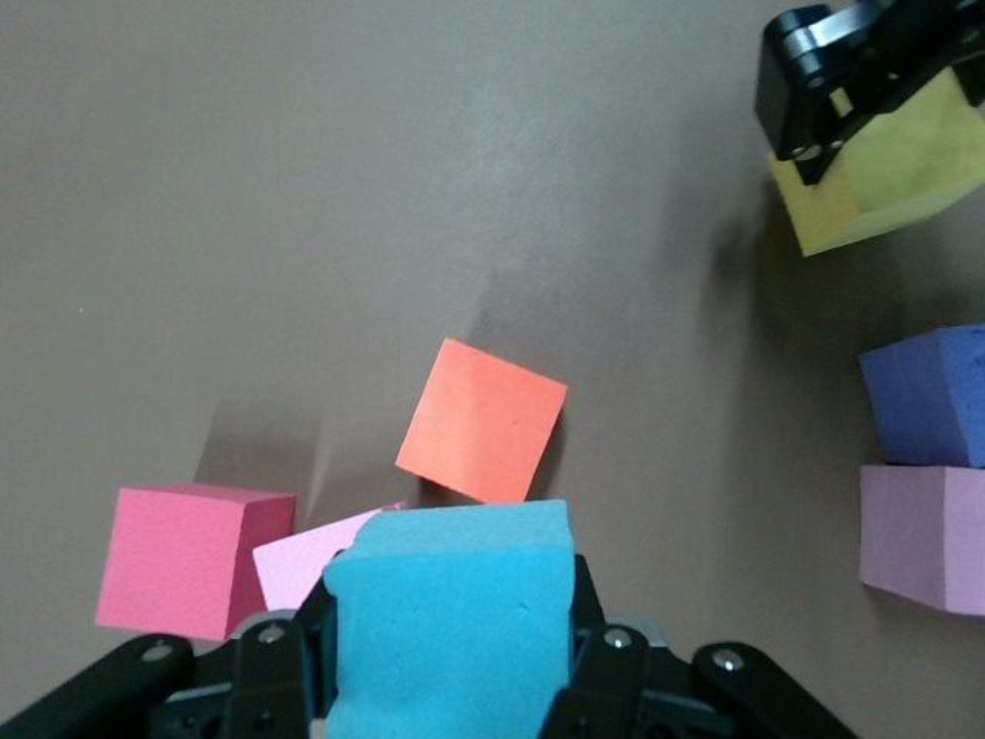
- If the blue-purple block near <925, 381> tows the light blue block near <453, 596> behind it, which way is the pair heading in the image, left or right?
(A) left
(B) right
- (B)
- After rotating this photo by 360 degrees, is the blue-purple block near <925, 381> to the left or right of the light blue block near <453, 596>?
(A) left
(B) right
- (B)
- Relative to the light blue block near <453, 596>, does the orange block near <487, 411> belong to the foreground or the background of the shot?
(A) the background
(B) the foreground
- (A)
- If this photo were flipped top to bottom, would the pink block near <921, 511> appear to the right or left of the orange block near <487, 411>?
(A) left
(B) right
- (B)
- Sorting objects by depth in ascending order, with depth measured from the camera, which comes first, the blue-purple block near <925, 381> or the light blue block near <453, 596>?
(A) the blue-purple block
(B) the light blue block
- (B)
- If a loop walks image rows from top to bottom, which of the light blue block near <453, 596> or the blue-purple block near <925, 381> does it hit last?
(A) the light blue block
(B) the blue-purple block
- (A)
